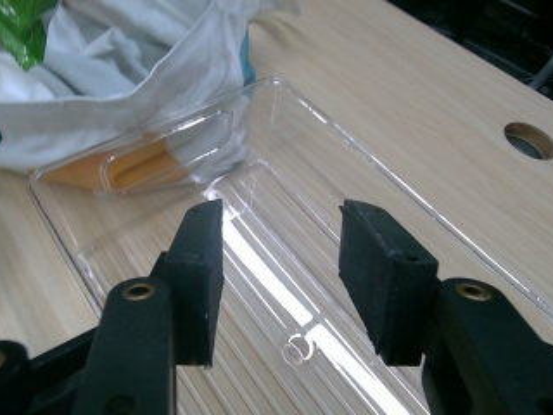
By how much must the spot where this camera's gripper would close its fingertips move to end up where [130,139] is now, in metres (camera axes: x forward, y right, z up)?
(0.081, -0.078, 0.043)

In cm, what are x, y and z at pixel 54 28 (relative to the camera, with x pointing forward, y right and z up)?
(32.5, -20.2, 16.3)

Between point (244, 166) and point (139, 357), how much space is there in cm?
24.3

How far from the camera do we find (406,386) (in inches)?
8.53

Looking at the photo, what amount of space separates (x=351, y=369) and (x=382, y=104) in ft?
0.81

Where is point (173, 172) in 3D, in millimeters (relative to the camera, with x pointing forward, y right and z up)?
(256, -71, 25)

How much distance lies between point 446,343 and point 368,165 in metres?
0.26

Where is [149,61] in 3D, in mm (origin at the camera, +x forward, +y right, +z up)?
(314, -109, 125)

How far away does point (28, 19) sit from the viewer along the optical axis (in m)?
0.15

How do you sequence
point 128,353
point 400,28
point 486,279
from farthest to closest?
point 400,28 > point 486,279 > point 128,353

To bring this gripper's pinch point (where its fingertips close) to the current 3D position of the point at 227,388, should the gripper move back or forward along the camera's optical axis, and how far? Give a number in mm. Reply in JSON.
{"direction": "forward", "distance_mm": 86}

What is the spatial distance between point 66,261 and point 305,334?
0.15 m

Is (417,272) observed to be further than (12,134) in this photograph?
No

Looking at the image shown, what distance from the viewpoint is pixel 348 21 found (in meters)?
0.45

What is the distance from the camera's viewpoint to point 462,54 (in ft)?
1.45

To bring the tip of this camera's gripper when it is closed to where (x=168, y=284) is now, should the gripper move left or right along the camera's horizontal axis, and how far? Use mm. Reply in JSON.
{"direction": "left", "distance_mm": 22}

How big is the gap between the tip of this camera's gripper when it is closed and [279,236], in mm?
148

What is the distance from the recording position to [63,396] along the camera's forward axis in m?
0.06

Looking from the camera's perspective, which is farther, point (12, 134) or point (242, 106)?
point (242, 106)

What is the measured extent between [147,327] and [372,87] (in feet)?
1.20

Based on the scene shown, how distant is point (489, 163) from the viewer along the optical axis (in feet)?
1.11

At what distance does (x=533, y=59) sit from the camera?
1661mm

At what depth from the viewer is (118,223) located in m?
0.24

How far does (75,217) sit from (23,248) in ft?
0.12

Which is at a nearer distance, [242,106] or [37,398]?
[37,398]

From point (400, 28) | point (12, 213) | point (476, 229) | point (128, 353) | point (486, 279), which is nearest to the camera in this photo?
point (128, 353)

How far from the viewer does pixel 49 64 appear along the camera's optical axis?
283 millimetres
